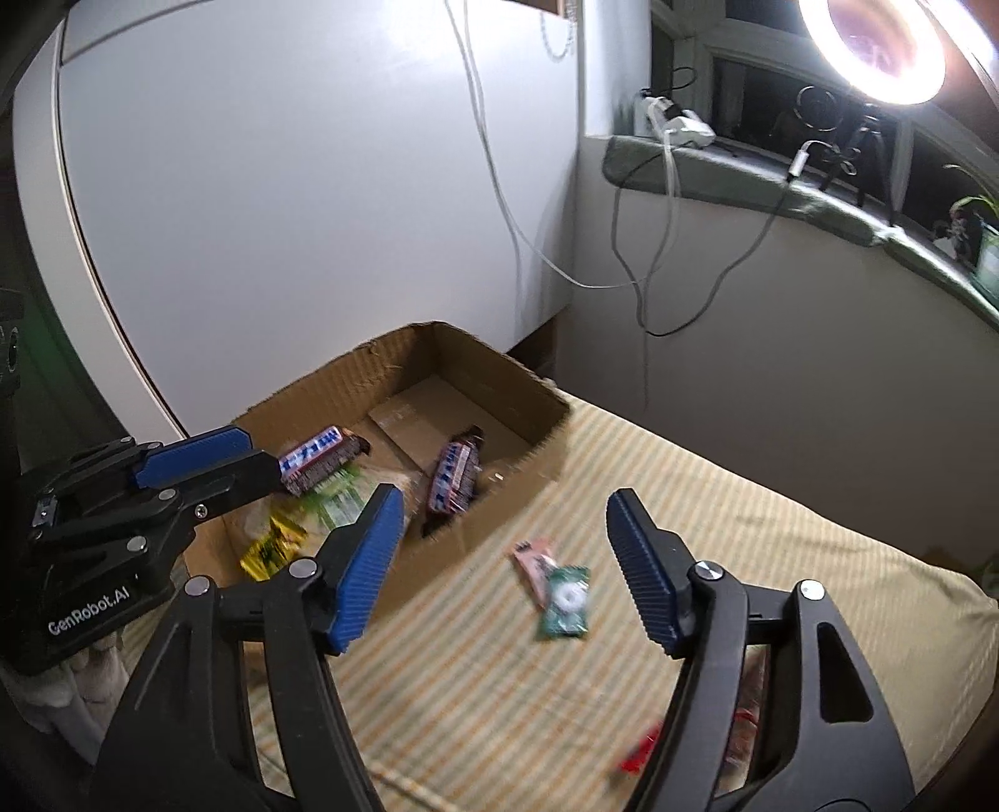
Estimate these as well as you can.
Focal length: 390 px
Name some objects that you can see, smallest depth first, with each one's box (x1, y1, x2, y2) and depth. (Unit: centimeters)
yellow candy wrapper: [240, 512, 307, 581], 18.1 cm
clear plastic bag: [232, 462, 421, 580], 18.5 cm
green snack packet: [541, 566, 589, 638], 19.5 cm
chocolate bar: [278, 426, 371, 497], 21.5 cm
pink snack packet: [511, 538, 558, 610], 22.5 cm
chocolate bar: [423, 426, 485, 536], 23.1 cm
cardboard box: [185, 322, 570, 618], 34.0 cm

